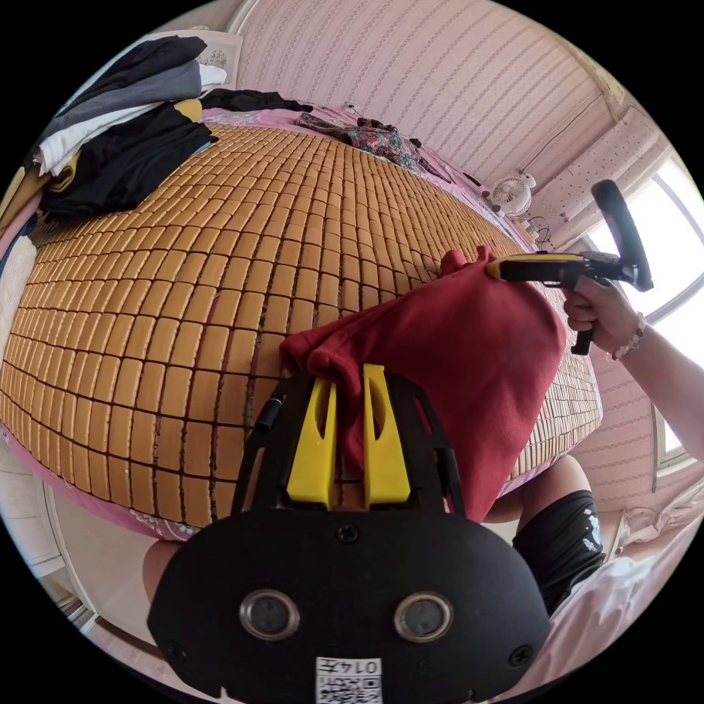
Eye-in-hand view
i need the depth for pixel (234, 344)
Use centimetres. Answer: Maybe 16.1cm.
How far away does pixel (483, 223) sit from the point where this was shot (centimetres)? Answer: 62.0cm.
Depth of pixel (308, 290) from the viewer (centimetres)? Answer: The camera is 20.6cm from pixel (308, 290).
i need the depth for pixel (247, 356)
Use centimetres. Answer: 16.2cm or so.
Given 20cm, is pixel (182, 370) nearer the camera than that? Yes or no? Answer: Yes
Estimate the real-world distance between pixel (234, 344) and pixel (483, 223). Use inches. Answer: It comes to 34.0in.
